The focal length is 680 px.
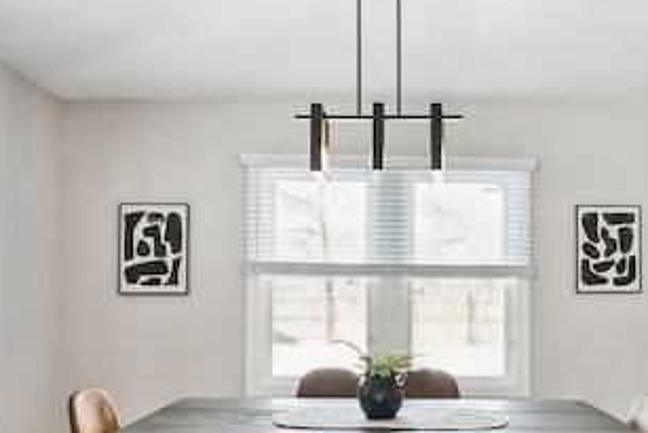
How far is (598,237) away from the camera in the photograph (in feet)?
14.5

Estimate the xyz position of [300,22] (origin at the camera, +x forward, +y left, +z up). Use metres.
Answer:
(3.39, 0.09, 0.90)

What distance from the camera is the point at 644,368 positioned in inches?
169

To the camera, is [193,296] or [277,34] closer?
[277,34]

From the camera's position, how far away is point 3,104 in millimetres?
4185

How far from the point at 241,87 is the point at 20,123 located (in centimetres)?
130

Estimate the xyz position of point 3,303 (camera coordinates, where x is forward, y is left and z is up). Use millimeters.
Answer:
(4056, 1793, -510)

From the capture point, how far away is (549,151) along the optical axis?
14.8 ft

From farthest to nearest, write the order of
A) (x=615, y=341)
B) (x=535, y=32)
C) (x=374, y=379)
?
(x=615, y=341)
(x=535, y=32)
(x=374, y=379)

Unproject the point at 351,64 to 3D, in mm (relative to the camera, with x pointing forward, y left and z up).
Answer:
(3896, -171, 827)

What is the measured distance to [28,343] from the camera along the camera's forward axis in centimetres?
428

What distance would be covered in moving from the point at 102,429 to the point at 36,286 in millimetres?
2028

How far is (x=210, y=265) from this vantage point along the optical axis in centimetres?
458

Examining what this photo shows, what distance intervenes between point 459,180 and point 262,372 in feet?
5.99

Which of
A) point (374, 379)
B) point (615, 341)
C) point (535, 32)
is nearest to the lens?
point (374, 379)

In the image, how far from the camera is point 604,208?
4438mm

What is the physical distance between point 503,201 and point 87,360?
9.68ft

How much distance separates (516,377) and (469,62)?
2.03 m

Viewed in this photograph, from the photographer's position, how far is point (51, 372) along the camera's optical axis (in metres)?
4.52

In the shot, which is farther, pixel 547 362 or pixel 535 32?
pixel 547 362

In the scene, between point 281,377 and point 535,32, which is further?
point 281,377

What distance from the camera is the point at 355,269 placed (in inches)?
175

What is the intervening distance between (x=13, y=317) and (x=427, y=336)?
8.19 ft
